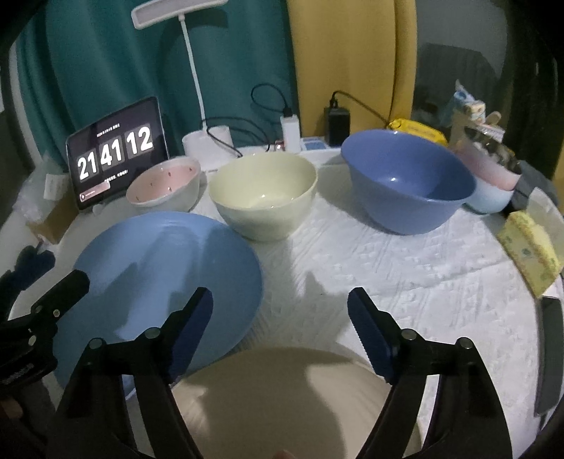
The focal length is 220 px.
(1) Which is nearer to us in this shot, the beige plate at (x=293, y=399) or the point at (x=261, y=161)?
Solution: the beige plate at (x=293, y=399)
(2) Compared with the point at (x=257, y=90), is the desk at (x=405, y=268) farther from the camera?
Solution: no
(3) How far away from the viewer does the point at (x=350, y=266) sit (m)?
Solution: 0.213m
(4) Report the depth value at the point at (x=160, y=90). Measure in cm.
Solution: 34.0cm
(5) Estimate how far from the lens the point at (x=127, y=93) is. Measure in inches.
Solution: 12.3in
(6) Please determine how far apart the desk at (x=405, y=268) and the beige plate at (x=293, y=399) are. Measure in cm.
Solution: 16.6cm
